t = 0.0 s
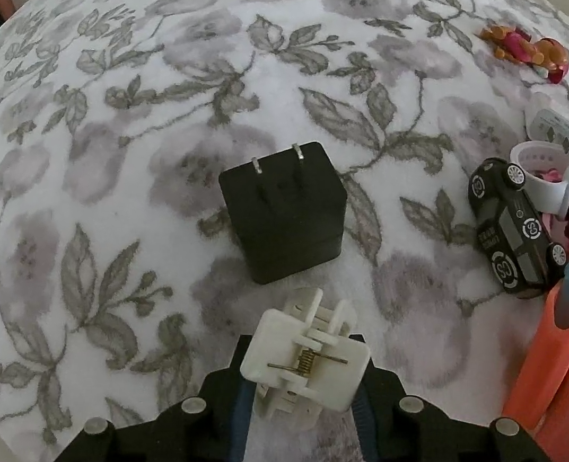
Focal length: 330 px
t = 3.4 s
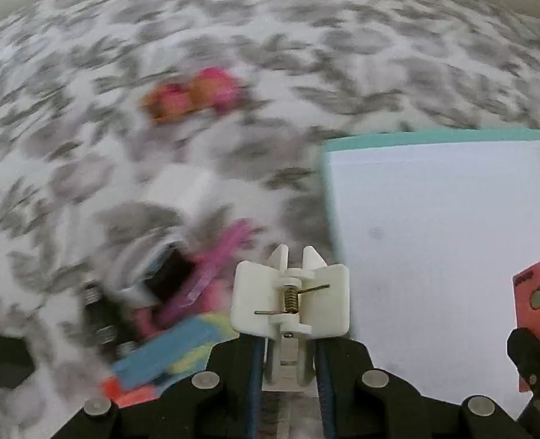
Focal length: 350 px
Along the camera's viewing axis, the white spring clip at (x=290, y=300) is four inches out.
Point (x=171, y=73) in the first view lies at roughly eight inches from the camera.
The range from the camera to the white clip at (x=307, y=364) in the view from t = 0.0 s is four inches.
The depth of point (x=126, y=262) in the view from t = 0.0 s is six inches.
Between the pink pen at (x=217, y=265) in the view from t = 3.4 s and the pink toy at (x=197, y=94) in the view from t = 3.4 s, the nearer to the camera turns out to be the pink pen.
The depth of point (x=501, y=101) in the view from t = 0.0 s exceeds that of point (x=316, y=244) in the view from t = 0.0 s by two inches.
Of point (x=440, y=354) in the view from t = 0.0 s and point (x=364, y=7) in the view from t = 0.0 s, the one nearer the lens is point (x=440, y=354) in the view from t = 0.0 s.
